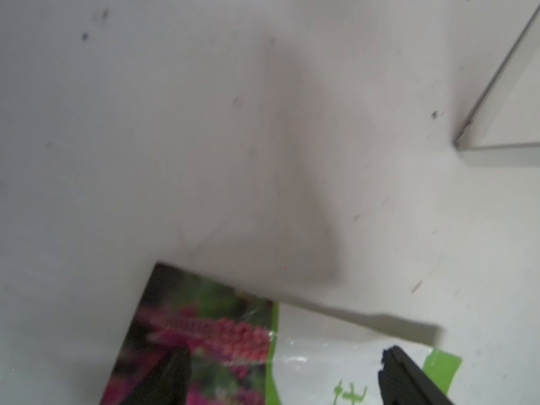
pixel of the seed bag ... (238,344)
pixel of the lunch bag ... lunch bag not visible
